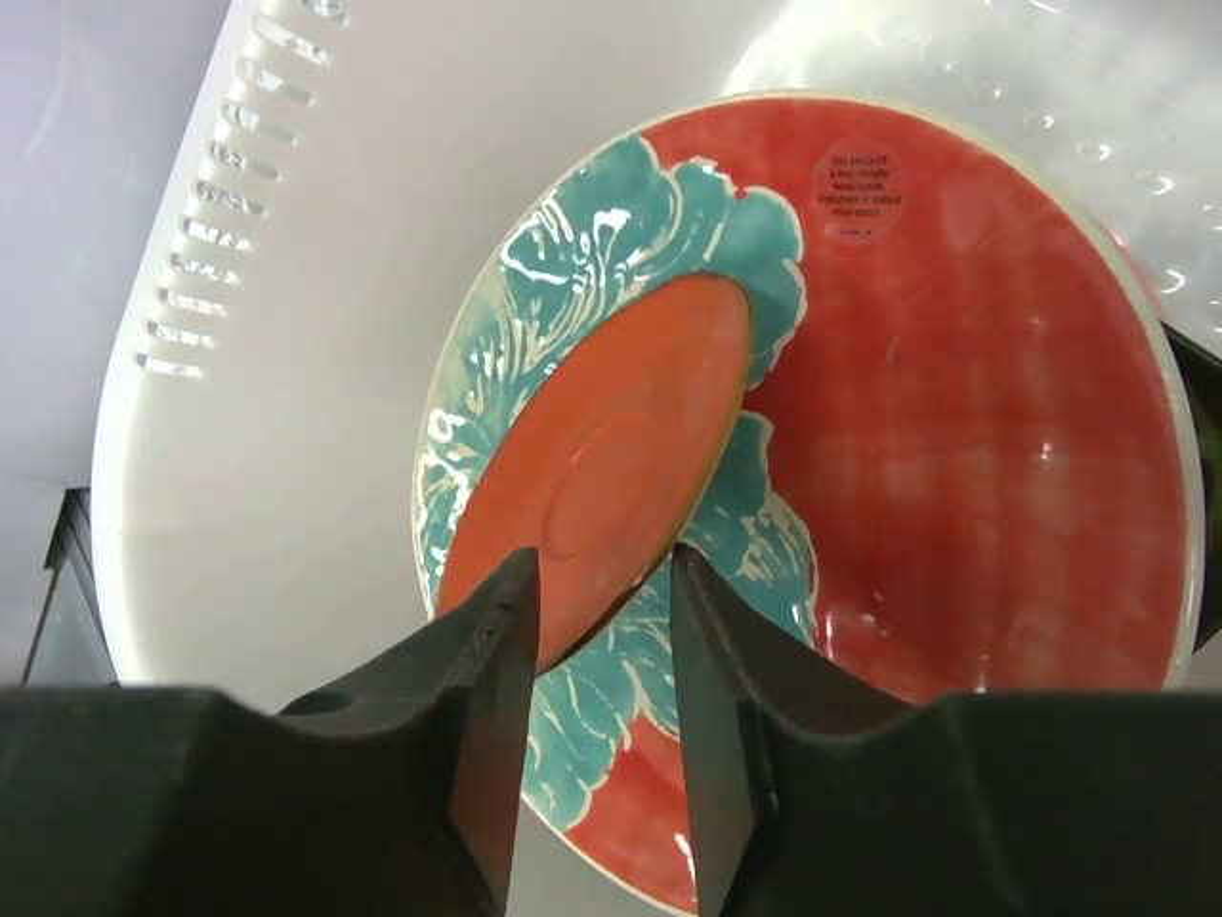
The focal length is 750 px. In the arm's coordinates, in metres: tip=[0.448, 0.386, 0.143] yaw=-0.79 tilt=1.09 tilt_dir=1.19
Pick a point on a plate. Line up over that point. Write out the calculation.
Plate: at (951, 495)
Spot straight below the gripper: (621, 562)
Offset right in the picture ≈ 0.049 m
Offset up in the picture ≈ 0.016 m
Picture right, in the arm's axes = (cos(yaw), sin(yaw)) = (cos(-0.79), sin(-0.79)) = (0.704, -0.710)
Picture up, in the arm's axes = (-sin(yaw), cos(yaw)) = (0.710, 0.704)
Move = offset right × picture right + offset up × picture up = 0.049 × (0.704, -0.710) + 0.016 × (0.710, 0.704) = (0.046, -0.024) m
New position = tip + move = (0.448, 0.386) + (0.046, -0.024) = (0.494, 0.362) m
Length of the move = √(0.046² + (-0.024)²) = 0.052 m
Lined up already (within 0.02 m)? 0.052 ≥ 0.02, so no
